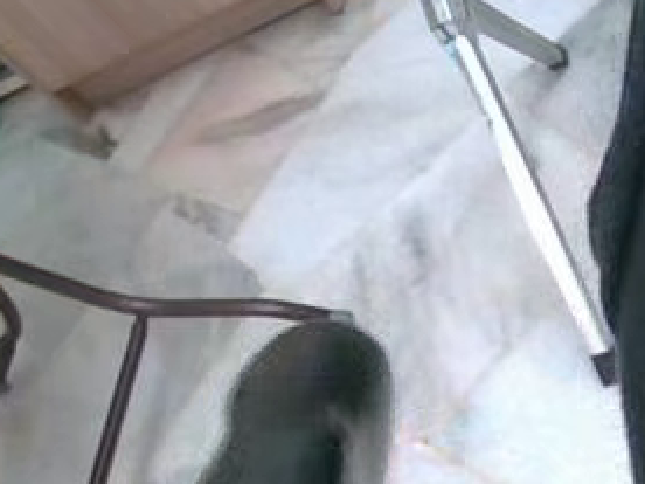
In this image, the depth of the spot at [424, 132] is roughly 114.6 centimetres.
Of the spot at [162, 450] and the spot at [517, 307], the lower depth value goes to the spot at [517, 307].
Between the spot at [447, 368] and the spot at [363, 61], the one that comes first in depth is the spot at [447, 368].
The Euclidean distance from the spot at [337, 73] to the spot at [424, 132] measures 22.6 centimetres.
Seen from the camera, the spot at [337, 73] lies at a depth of 132.4 centimetres.
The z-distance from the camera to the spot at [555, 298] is 89.3 centimetres.
